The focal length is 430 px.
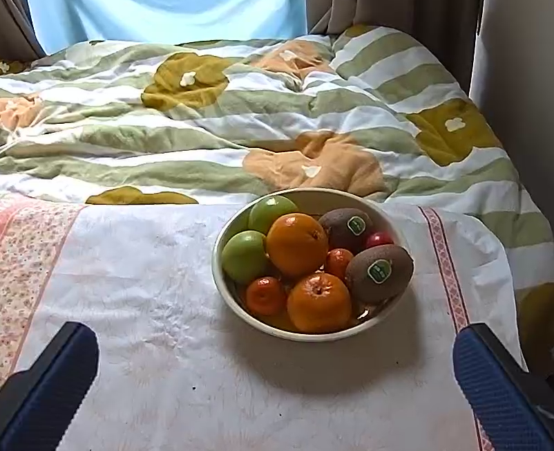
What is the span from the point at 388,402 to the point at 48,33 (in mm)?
1839

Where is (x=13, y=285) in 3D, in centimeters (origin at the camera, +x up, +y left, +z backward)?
(-7.6, 32.0, -44.2)

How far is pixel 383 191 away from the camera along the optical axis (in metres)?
0.80

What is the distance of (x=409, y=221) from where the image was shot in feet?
1.61

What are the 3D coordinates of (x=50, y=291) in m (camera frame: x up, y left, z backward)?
(-0.079, 0.262, -0.437)

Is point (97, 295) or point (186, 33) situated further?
point (186, 33)

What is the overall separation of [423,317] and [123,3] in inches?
62.84

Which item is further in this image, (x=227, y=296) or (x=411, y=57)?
(x=411, y=57)

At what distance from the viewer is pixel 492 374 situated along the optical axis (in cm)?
8.7

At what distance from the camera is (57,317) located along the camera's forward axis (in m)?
0.41

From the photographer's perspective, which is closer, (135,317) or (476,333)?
(476,333)

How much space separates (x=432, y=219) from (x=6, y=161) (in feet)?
3.33

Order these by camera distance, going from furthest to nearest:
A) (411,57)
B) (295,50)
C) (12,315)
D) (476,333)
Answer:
1. (295,50)
2. (411,57)
3. (12,315)
4. (476,333)

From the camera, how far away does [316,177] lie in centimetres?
82.8

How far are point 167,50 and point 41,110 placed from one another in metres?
0.42

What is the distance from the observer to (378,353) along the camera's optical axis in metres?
0.38

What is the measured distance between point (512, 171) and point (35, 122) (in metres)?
1.20

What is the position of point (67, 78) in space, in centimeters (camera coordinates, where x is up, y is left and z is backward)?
(48.3, 69.9, -122.7)

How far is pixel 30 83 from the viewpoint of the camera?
1.23 metres

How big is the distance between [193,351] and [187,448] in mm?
97

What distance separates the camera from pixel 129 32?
4.941ft

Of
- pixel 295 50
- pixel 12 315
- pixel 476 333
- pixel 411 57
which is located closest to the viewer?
pixel 476 333

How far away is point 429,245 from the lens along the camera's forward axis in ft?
1.52
